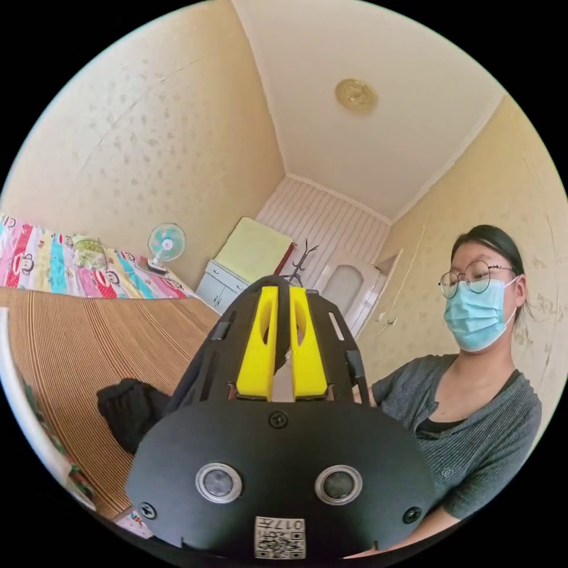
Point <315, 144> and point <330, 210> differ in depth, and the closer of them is point <315, 144>.
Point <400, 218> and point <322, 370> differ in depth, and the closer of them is point <322, 370>.
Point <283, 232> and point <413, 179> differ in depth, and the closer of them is point <413, 179>.
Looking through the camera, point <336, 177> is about 2.59 m away.
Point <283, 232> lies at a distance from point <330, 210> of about 1.04 m.
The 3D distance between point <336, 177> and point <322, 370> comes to 3.42 m.
